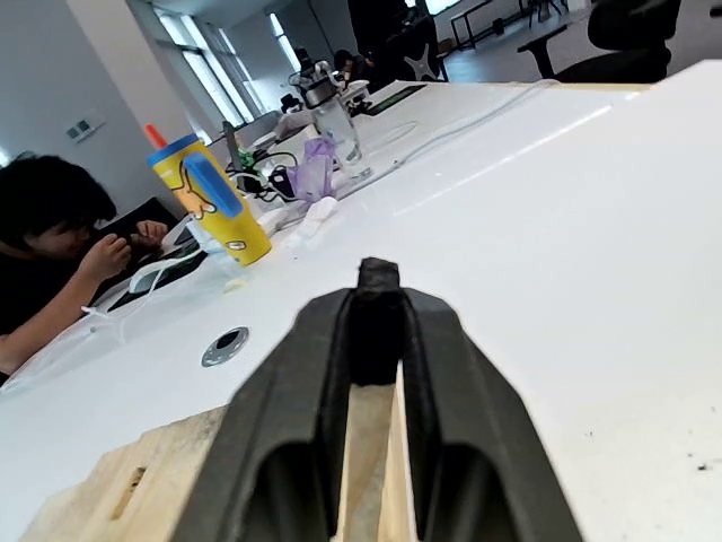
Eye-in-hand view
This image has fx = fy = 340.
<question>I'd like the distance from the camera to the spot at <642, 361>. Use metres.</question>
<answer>0.170 m.</answer>
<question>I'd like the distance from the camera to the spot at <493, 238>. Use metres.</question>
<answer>0.315 m.</answer>
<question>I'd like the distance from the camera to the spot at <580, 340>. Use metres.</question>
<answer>0.195 m.</answer>
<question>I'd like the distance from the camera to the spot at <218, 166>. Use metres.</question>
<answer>0.527 m.</answer>
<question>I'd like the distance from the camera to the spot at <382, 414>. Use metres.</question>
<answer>0.100 m.</answer>
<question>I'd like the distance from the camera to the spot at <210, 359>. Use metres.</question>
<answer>0.372 m.</answer>
